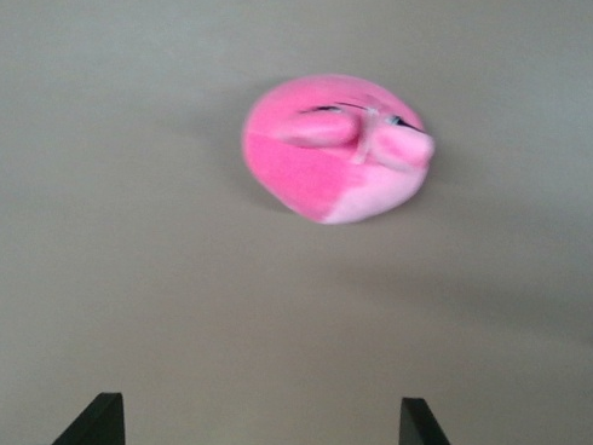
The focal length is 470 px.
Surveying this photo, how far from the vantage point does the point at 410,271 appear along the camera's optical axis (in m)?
0.557

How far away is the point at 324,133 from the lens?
0.367 metres

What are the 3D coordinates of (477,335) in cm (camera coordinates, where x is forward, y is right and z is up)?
(56.6, 22.1, -13.8)

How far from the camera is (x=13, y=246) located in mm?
597

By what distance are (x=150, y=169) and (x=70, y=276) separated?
182mm

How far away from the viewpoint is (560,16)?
0.488 m

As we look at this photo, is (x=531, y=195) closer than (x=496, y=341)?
Yes

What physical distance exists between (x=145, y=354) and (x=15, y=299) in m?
0.190

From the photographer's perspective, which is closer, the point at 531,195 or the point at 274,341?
the point at 531,195

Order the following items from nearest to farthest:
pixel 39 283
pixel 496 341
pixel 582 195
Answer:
pixel 582 195 → pixel 496 341 → pixel 39 283

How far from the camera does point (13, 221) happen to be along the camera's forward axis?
590mm

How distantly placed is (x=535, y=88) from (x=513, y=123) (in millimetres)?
40

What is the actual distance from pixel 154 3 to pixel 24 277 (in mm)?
381

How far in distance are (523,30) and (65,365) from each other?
691 mm

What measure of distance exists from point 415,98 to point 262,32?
18.1 cm

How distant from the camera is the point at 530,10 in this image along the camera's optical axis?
1.605 ft

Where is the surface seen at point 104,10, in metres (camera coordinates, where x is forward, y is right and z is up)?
(0.527, -0.212, 0.235)

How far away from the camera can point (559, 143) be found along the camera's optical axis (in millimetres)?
512

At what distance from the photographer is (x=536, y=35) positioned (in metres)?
0.493

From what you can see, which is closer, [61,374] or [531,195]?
[531,195]

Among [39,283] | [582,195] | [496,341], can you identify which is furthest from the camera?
[39,283]

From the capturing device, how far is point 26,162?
572 millimetres

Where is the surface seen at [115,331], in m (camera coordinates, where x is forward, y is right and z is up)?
(0.610, -0.240, -0.145)
